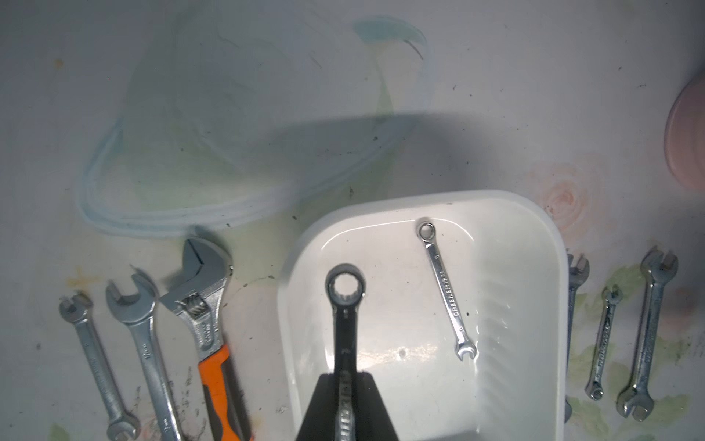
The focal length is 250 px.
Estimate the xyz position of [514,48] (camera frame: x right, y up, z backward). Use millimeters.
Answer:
(124, 128, -180)

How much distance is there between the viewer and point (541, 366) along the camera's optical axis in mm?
166

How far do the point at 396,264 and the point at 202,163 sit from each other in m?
0.163

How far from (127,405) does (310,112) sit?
26.8 centimetres

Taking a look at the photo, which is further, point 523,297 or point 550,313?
point 523,297

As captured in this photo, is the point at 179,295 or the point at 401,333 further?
the point at 401,333

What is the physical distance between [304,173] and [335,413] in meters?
0.146

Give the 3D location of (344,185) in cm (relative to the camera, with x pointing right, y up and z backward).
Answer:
(0.0, 3.5, -18.8)

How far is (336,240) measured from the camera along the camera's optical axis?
0.630ft

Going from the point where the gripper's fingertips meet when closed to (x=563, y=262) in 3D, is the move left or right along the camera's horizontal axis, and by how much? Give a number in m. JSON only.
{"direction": "right", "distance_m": 0.123}

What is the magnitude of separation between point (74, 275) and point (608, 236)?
1.407 ft

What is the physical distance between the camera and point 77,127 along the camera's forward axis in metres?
0.172

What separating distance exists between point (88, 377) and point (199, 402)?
3.53 inches

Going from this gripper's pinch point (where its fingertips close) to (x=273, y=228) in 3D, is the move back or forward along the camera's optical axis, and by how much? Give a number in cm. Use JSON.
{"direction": "forward", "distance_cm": 9.5}

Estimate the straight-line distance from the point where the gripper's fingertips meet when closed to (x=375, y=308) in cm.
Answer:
11.0

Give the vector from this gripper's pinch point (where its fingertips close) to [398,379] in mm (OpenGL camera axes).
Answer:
(46, -66, -118)

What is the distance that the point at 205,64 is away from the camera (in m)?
0.171

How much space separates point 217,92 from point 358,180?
0.377 ft

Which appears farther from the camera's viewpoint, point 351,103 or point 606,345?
point 606,345

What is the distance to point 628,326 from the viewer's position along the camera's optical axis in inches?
8.75

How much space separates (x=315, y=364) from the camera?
0.200m

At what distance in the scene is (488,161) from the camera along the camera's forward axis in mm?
192

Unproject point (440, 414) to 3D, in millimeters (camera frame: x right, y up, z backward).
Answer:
(86, -151, -222)

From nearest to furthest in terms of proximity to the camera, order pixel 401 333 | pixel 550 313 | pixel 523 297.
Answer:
pixel 550 313, pixel 523 297, pixel 401 333

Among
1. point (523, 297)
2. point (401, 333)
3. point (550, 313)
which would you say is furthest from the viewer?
point (401, 333)

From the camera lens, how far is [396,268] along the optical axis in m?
0.198

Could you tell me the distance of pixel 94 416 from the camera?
205 mm
